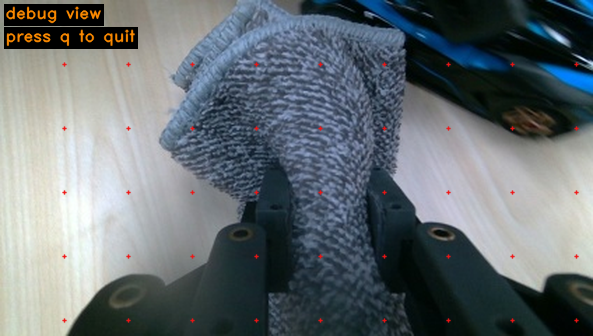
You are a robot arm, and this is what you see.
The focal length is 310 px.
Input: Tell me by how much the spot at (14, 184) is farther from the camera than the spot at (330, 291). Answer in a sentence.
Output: The difference in camera distance, the spot at (14, 184) minus the spot at (330, 291), is 7.0 cm.
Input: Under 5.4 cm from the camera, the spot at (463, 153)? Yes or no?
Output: no
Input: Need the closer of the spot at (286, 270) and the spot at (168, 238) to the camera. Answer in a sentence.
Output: Of the spot at (286, 270) and the spot at (168, 238), the lower depth value goes to the spot at (286, 270).
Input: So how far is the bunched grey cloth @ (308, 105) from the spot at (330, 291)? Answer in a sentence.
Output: The distance separating the bunched grey cloth @ (308, 105) and the spot at (330, 291) is roughly 4.5 cm.
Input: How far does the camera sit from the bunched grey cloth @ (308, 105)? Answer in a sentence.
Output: The bunched grey cloth @ (308, 105) has a depth from the camera of 7.9 cm.
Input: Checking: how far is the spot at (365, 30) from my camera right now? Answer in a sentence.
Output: Along the camera's viewing axis, the spot at (365, 30) is 9.0 cm out.
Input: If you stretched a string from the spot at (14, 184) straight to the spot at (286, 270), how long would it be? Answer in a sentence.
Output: A straight line from the spot at (14, 184) to the spot at (286, 270) would be 14.4 cm long.
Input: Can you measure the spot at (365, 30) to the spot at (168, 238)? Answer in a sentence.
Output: distance from the spot at (365, 30) to the spot at (168, 238) is roughly 11.0 cm
